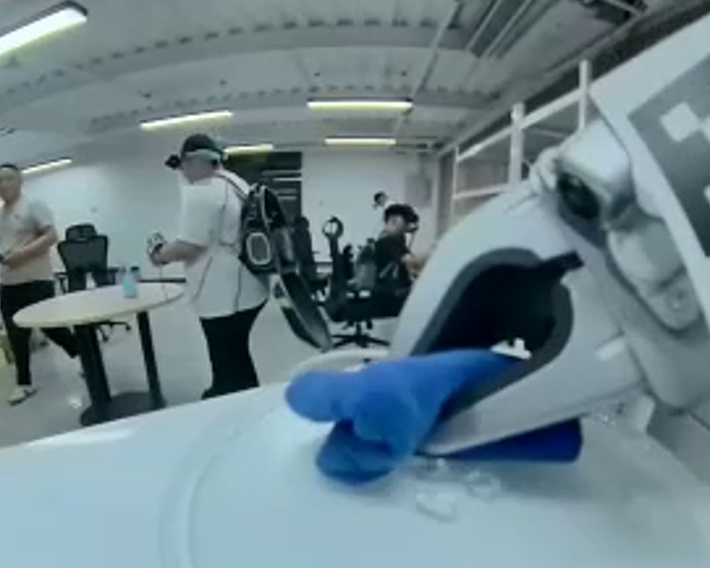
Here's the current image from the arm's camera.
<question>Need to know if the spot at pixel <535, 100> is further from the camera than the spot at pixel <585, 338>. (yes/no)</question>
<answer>yes</answer>
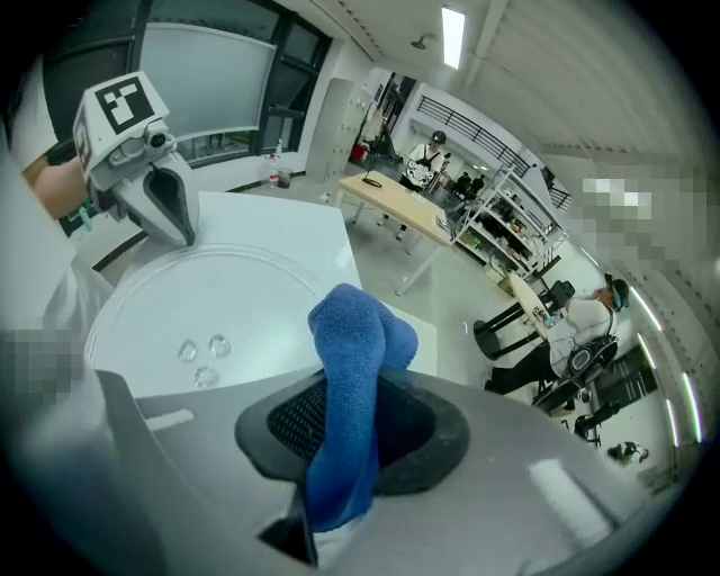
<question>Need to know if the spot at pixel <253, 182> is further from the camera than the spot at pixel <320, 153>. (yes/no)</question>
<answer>no</answer>
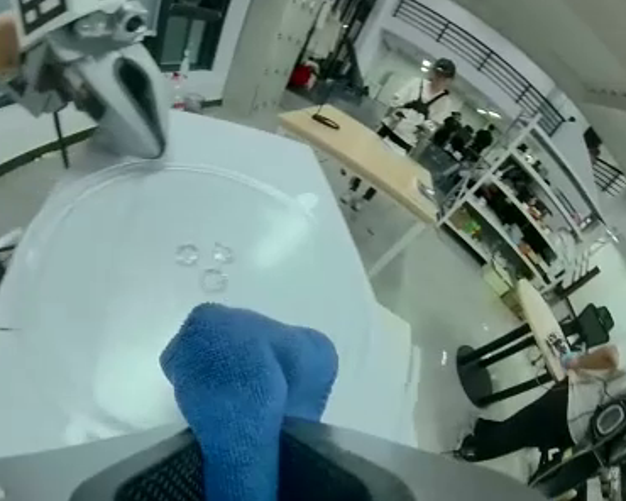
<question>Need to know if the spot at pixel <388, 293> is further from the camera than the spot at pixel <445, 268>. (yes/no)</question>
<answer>no</answer>
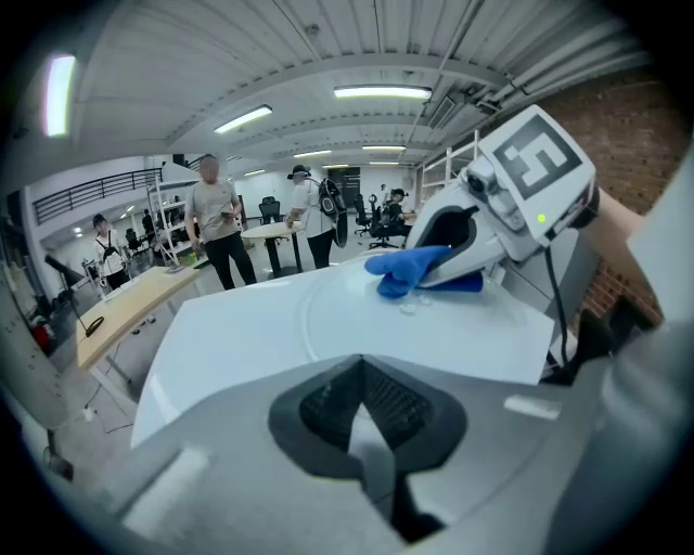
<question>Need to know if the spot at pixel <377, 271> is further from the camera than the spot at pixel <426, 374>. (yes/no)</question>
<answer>yes</answer>
